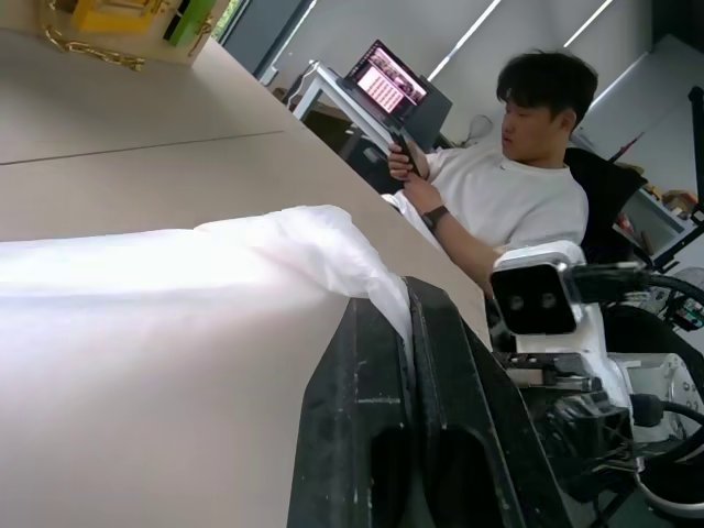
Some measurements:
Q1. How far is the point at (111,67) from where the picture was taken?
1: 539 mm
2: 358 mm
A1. 2

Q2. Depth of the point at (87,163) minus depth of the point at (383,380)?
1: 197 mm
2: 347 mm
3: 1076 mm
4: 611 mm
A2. 1

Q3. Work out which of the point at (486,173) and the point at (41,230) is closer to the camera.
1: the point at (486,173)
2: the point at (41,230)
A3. 2

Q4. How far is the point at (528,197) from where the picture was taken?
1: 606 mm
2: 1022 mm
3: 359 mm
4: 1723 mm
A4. 2

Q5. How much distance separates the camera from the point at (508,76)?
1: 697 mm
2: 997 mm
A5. 2

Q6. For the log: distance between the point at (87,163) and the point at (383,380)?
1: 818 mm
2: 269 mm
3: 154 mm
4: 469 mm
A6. 2

